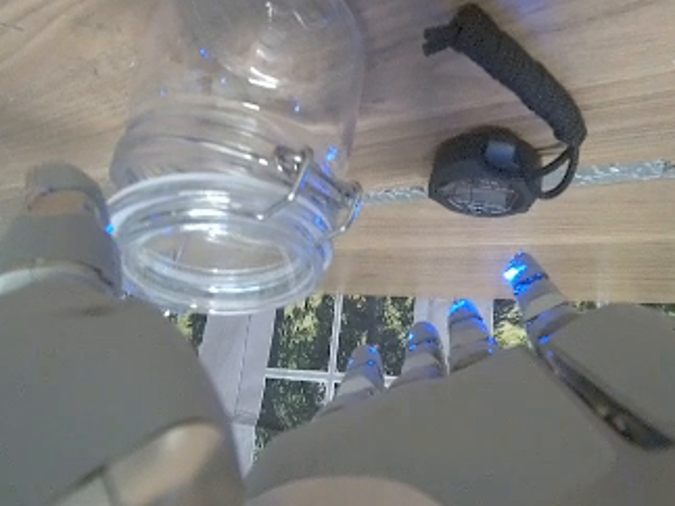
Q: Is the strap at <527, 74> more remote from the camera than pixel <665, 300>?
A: No.
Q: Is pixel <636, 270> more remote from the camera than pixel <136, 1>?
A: Yes.
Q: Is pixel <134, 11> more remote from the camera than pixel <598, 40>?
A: Yes.
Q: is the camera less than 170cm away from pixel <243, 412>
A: Yes.
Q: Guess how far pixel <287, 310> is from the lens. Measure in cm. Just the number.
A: 68.6
